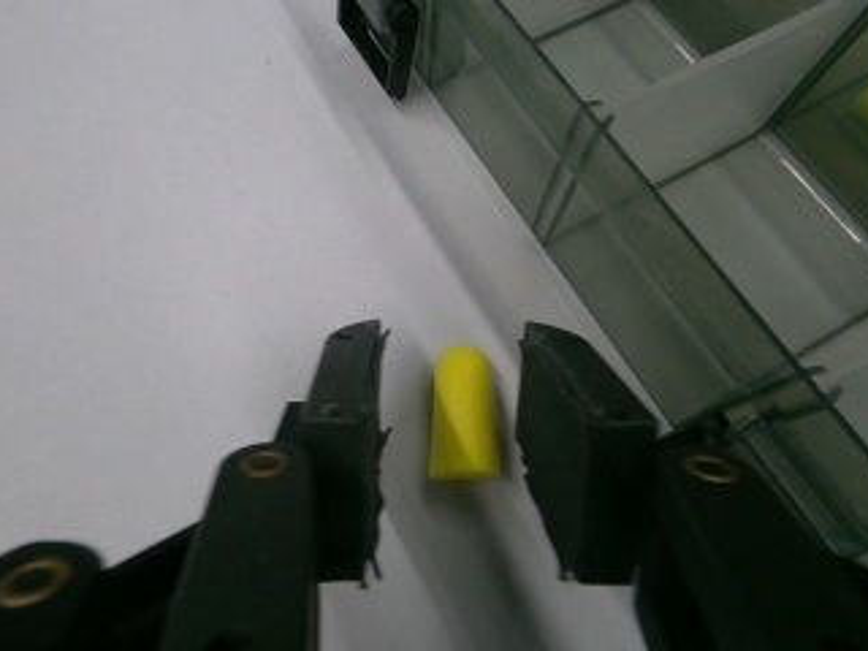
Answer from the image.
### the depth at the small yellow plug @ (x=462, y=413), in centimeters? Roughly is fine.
Maybe 11 centimeters.

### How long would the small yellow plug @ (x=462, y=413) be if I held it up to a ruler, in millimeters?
Around 25 millimeters long.

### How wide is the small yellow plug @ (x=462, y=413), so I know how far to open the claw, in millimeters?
13 millimeters, roughly.

